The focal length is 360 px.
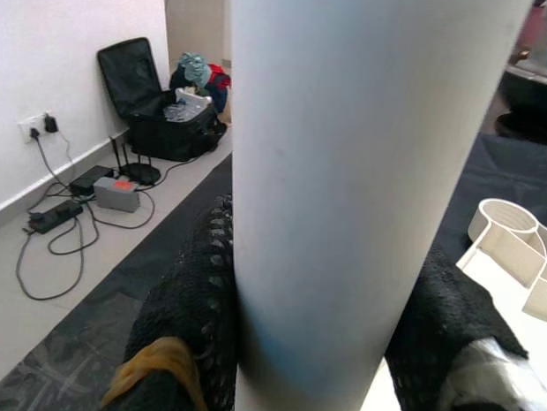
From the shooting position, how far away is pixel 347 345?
63 millimetres

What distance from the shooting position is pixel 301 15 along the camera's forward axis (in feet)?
0.157

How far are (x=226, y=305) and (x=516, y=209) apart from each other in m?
0.363

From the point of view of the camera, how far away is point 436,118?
0.170ft

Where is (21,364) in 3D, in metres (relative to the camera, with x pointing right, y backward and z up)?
(-0.145, -0.204, -0.091)

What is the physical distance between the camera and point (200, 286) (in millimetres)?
61

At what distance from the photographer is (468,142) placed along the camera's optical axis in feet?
0.188

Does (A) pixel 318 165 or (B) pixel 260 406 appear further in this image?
(B) pixel 260 406

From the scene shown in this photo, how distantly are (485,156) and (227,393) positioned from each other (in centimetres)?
53.5

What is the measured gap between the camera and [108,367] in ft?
0.677

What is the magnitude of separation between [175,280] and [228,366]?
1.7cm

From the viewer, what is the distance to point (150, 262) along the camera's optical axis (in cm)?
27.6

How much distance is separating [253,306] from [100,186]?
1.355m

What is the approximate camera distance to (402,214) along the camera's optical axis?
0.176 feet

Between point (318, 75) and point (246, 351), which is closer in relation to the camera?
point (318, 75)

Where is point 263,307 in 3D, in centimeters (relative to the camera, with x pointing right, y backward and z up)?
(-0.2, -6.2, -1.8)

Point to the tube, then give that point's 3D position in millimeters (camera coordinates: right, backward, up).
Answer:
(359, 188), at (13, -53, 2)

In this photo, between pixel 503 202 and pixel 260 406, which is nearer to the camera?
pixel 260 406
